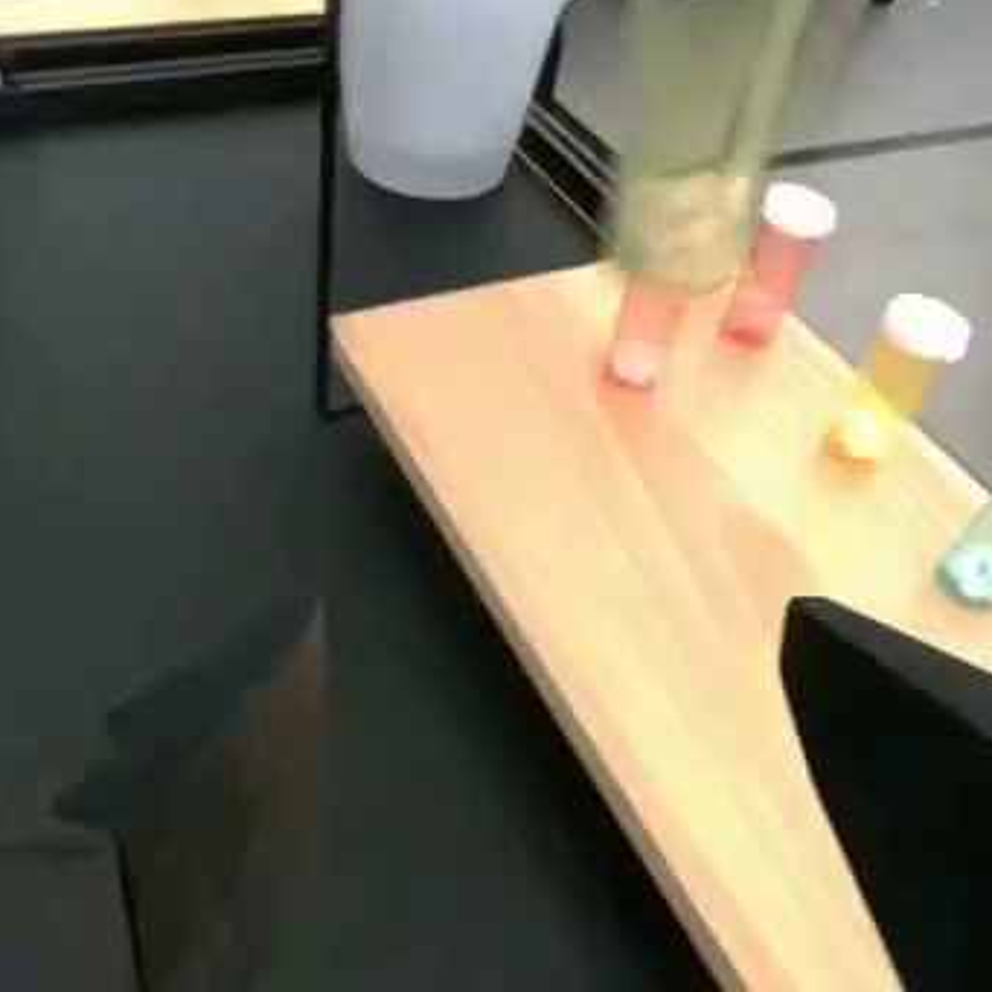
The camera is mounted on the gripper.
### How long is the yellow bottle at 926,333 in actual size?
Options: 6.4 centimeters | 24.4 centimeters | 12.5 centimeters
6.4 centimeters

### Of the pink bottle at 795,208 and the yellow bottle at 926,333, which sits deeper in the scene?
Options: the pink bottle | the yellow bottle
the pink bottle

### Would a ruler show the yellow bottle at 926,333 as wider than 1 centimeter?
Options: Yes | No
Yes

